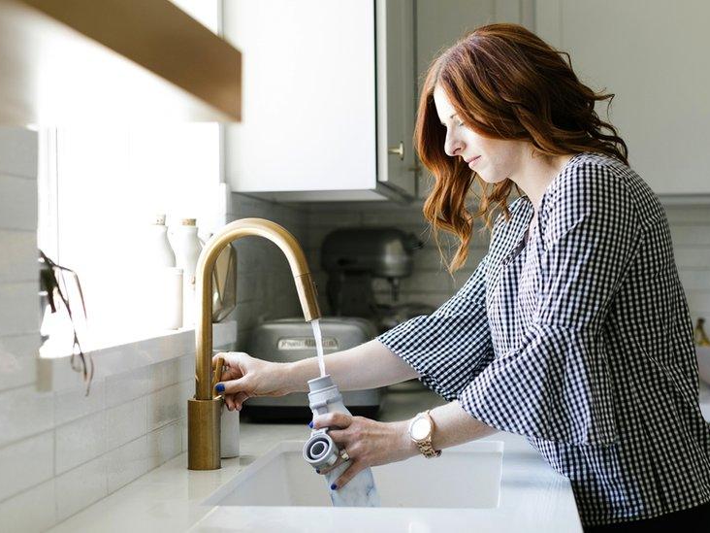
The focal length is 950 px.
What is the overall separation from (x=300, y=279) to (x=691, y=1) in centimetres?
173

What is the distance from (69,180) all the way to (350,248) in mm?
1283

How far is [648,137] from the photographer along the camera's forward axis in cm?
257

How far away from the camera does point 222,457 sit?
1.55 m

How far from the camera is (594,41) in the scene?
102 inches

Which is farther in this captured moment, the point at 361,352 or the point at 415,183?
the point at 415,183

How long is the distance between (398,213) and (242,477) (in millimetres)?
1622

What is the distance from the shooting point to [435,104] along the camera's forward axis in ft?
4.91

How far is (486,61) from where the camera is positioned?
1.36 m

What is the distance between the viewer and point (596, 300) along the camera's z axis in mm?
1136

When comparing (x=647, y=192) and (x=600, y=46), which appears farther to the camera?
(x=600, y=46)

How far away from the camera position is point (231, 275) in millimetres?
1733

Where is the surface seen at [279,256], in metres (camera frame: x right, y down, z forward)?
(-0.20, -0.03, 2.51)

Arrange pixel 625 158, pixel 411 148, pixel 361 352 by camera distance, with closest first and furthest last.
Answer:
pixel 625 158, pixel 361 352, pixel 411 148

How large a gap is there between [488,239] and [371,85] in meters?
1.03

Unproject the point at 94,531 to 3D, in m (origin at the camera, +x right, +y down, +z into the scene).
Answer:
(-0.31, 0.31, 1.13)

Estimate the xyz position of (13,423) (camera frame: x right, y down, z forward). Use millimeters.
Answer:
(-374, 172, 1050)

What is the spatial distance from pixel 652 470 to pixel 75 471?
75 cm

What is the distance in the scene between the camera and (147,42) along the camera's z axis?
0.66 m

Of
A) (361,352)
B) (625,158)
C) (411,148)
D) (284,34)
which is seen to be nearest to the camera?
(625,158)

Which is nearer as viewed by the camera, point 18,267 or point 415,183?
point 18,267

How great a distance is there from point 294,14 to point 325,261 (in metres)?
0.93

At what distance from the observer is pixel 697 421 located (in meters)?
1.28
